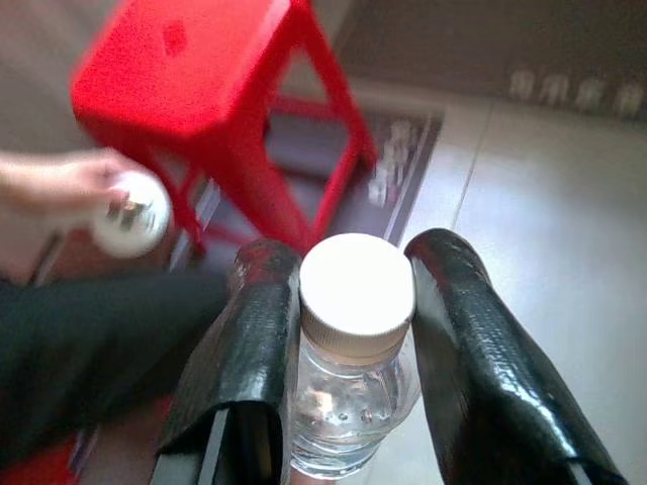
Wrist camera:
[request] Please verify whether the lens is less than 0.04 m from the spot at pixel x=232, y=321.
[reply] No.
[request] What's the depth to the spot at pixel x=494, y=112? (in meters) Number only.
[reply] 0.899
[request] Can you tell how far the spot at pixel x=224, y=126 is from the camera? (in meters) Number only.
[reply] 0.482
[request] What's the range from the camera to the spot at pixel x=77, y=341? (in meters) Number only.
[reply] 0.315
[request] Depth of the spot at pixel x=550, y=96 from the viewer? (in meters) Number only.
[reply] 0.885
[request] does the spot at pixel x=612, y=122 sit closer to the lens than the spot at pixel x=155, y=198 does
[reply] No.
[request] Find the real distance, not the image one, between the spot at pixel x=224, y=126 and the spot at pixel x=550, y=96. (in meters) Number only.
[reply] 0.754
